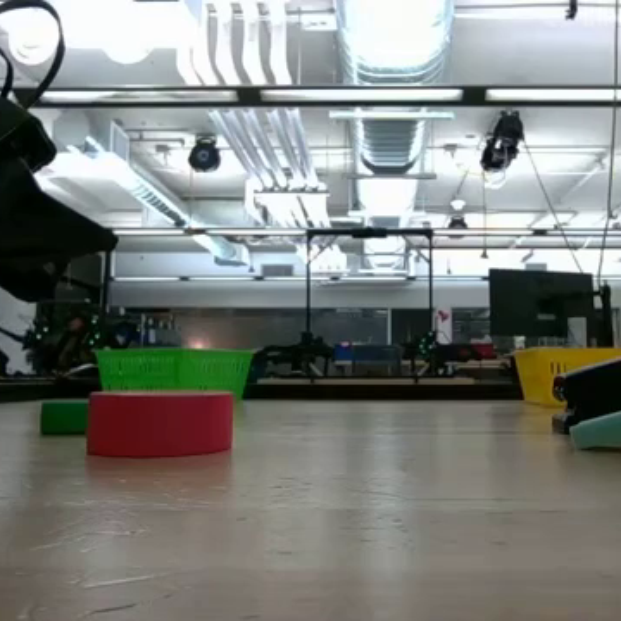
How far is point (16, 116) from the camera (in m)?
0.405
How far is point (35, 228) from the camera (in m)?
0.382
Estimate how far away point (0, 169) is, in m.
0.372
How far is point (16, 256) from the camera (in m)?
0.397
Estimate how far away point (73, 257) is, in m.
0.403
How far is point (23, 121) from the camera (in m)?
0.406
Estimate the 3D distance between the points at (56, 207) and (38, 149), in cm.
8.1
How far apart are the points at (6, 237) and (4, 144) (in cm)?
8.4
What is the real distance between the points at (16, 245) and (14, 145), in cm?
8.8
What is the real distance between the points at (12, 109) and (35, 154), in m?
0.038
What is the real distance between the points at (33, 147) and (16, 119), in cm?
2.9
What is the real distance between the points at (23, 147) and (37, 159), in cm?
1.8
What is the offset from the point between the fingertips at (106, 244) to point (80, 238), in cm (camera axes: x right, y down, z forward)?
-1.3, -0.2, -1.0
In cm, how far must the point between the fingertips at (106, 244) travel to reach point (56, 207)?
3.9
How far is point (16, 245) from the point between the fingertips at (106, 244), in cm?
5.5
